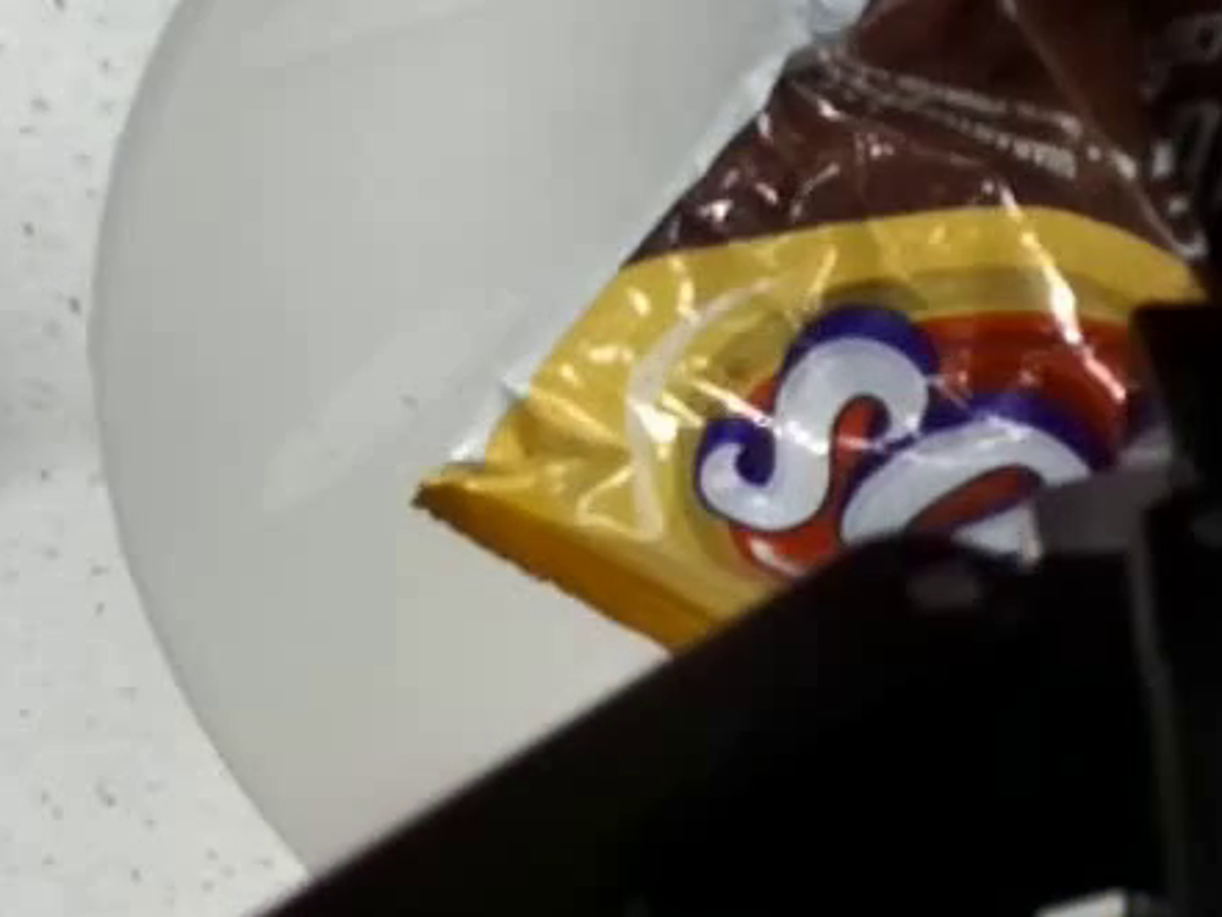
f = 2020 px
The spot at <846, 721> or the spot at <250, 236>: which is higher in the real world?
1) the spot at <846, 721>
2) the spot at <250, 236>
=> 1
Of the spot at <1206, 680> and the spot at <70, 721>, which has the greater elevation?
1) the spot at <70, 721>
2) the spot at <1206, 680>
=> 2
